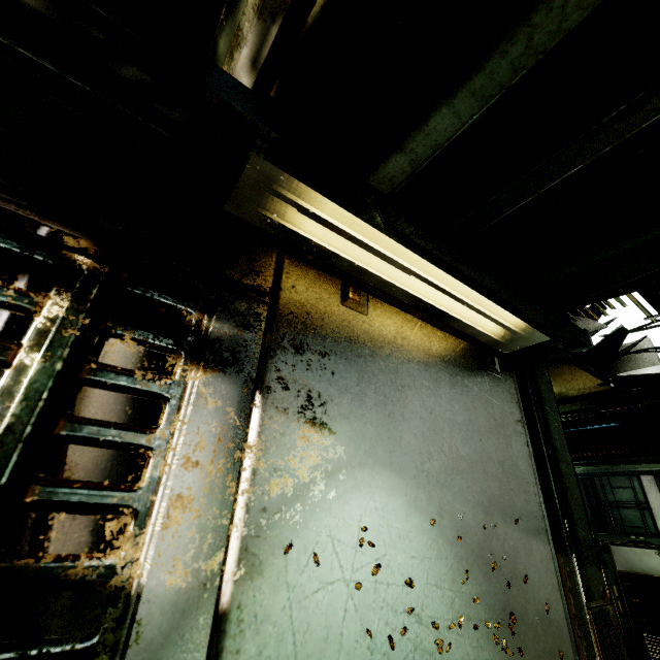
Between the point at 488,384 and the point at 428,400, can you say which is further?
the point at 488,384

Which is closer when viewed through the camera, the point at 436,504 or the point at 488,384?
the point at 436,504

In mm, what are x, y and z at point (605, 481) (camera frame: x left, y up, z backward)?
(-8144, -4460, -9742)

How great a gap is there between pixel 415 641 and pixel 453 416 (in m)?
0.80

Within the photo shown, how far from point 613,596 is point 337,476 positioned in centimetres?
1276

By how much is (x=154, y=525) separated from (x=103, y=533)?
3.7 inches

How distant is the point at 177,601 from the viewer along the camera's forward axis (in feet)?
2.22

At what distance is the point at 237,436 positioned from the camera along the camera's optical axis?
2.85 feet

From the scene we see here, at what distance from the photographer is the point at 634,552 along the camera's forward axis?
8.78 metres

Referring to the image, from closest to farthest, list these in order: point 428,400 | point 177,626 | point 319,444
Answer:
point 177,626, point 319,444, point 428,400

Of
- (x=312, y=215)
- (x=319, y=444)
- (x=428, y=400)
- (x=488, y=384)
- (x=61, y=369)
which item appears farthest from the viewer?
(x=488, y=384)

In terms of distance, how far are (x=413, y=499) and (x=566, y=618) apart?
1006 millimetres

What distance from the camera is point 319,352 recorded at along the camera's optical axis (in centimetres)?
117

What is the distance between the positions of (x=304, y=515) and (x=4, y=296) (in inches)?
35.2

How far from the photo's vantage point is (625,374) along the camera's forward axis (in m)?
3.59

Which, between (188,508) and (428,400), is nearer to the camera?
(188,508)

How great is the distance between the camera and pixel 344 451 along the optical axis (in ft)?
3.55

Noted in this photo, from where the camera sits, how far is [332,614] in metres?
0.87

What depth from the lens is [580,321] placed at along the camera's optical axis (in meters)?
2.86

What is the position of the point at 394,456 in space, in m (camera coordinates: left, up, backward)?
(-0.23, -0.46, -1.20)

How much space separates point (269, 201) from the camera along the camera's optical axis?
3.54 feet

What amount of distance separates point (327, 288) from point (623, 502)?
493 inches

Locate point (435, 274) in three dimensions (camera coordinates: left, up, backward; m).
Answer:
(-0.43, 0.22, -1.33)
